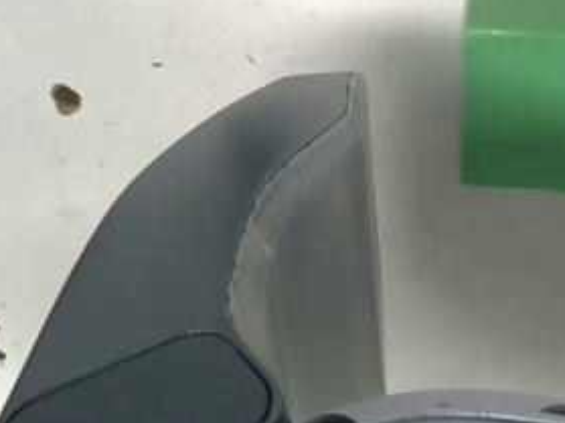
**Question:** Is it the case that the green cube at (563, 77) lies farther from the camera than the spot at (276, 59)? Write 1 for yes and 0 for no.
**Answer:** 0

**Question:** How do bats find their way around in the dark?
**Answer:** Many bats use echolocation, making high-pitched calls and listening for the echoes.

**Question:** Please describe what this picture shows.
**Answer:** A close-up shows a dark grey gripper finger with a translucent grey pad over a marked whitish surface, with part of a bright green object at the upper right.

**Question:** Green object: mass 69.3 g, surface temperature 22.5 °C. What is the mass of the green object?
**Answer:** 69.3 g

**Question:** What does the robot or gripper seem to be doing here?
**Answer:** It seems to be moving near a green object on a pale surface, perhaps to pick it up.

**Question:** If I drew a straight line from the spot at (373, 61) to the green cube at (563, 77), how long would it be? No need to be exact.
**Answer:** Roughly 63 mm.

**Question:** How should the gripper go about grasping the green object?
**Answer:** Line up with it, then close gently.

